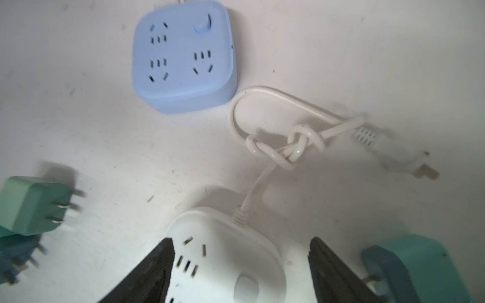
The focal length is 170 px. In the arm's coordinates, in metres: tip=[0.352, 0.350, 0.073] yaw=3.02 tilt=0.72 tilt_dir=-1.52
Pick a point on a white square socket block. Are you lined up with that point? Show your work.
White square socket block: pixel (225, 252)
Spot straight below the gripper: (246, 233)
Offset right in the image: about -0.015 m
Offset up in the image: about -0.012 m
Image right, in the arm's axes = (cos(yaw), sin(yaw)) = (cos(3.02), sin(3.02)) = (-0.993, 0.121)
Image up, in the arm's axes = (-sin(yaw), cos(yaw)) = (-0.121, -0.993)
Move = offset right * image right + offset up * image up = -0.015 * (-0.993, 0.121) + (-0.012) * (-0.121, -0.993) = (0.016, 0.010) m
Target = tip + move = (0.352, 0.350) + (0.016, 0.010) = (0.368, 0.360) m
Length of the move = sqrt(0.016^2 + 0.010^2) = 0.019 m
Lined up (within 0.02 m)? 0.019 < 0.02, so yes
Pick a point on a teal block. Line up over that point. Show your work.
Teal block: pixel (420, 270)
Spot straight below the gripper: (246, 233)
Offset right in the image: about 0.114 m
Offset up in the image: about -0.020 m
Image right, in the arm's axes = (cos(yaw), sin(yaw)) = (cos(3.02), sin(3.02)) = (-0.993, 0.121)
Image up, in the arm's axes = (-sin(yaw), cos(yaw)) = (-0.121, -0.993)
Move = offset right * image right + offset up * image up = 0.114 * (-0.993, 0.121) + (-0.020) * (-0.121, -0.993) = (-0.111, 0.034) m
Target = tip + move = (0.352, 0.350) + (-0.111, 0.034) = (0.241, 0.384) m
Length of the move = sqrt((-0.111)^2 + 0.034^2) = 0.116 m
Lined up before moving (within 0.02 m)? 0.116 >= 0.02, so no
